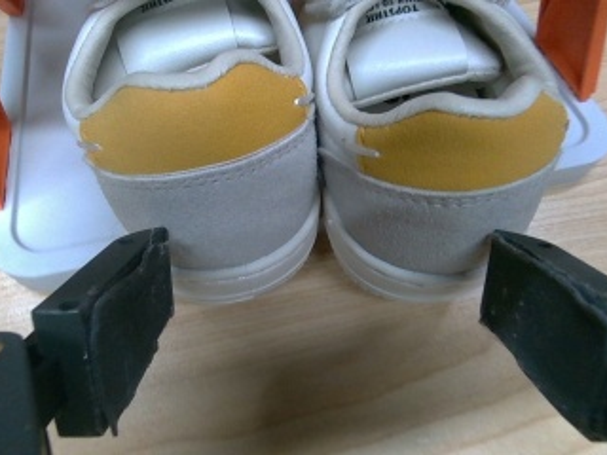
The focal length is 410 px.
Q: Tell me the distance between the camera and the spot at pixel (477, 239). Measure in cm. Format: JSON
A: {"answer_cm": 9.4}
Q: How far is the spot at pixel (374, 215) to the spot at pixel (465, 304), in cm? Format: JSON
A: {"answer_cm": 7.0}
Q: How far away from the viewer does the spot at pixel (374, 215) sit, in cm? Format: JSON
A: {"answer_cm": 9.4}
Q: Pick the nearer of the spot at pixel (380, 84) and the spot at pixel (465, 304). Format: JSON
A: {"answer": "spot at pixel (380, 84)"}
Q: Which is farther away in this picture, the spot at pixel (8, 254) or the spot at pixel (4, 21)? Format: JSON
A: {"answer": "spot at pixel (4, 21)"}
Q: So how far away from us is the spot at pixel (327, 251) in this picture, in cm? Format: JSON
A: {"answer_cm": 15.0}
